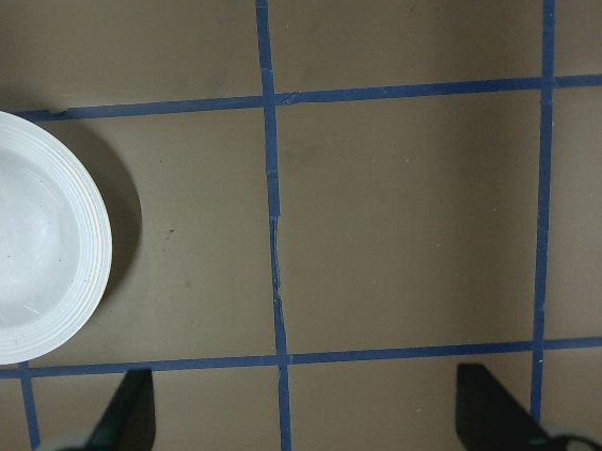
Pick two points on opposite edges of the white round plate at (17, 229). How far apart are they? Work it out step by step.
Physical span: about 21.4 cm
Opposite edges: (16, 116), (16, 361)
Span in the image = 361 - 116 = 245 px
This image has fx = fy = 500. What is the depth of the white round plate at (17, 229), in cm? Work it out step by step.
Distance = focal length * physical span / span in the image = 500 * 21.4 / 245 = 43.7 cm
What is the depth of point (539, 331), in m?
0.461
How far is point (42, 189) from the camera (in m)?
0.432
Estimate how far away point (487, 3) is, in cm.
41.5
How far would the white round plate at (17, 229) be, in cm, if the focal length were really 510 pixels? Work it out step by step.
Distance = focal length * physical span / span in the image = 510 * 21.4 / 245 = 44.5 cm
